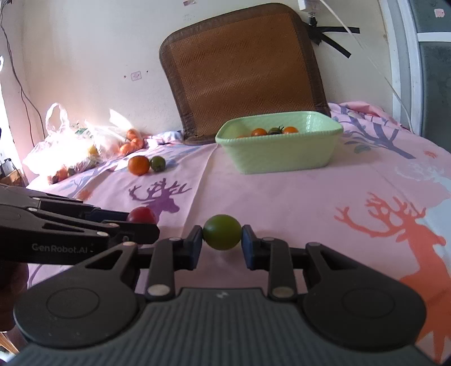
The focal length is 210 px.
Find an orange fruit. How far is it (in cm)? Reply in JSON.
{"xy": [138, 164], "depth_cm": 33.9}
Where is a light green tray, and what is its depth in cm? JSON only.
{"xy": [309, 149], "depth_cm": 23.8}
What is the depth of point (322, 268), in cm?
6.5
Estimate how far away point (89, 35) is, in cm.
45.8
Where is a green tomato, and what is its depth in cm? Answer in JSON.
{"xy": [221, 230], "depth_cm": 13.1}
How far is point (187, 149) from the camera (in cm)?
45.5
